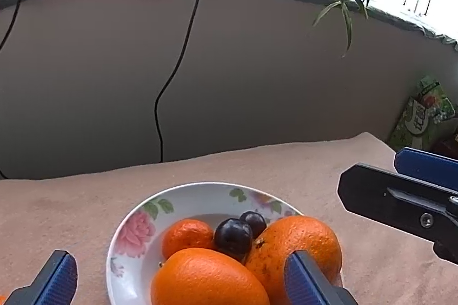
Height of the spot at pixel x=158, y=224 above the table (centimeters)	1.9
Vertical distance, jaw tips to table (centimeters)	11.5
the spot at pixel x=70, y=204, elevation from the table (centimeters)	0.0
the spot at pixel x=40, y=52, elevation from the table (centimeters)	8.2
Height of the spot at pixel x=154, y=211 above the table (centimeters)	2.5
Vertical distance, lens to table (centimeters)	22.3
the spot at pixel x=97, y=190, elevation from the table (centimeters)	0.0
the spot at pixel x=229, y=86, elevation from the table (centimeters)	1.6
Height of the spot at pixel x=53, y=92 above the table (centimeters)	2.5
